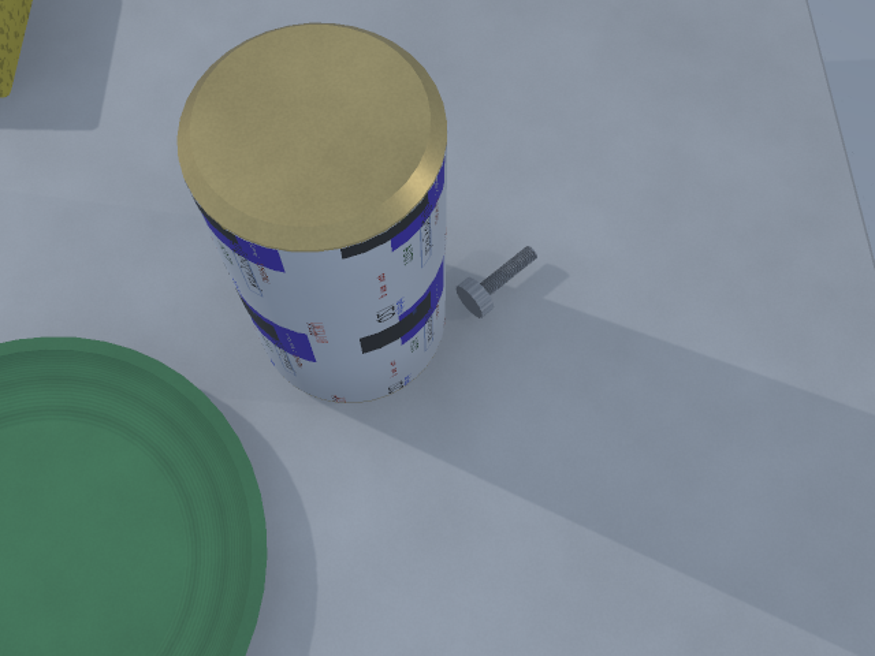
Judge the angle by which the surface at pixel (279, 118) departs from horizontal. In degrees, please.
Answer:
0°
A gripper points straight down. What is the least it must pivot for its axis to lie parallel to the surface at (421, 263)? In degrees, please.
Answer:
0°
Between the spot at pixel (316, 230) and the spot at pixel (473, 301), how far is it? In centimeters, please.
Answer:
12 cm
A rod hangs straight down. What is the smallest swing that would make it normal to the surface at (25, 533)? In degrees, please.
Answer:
0°
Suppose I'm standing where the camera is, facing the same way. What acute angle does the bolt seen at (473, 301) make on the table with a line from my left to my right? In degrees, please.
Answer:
41°
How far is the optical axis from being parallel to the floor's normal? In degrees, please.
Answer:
23°
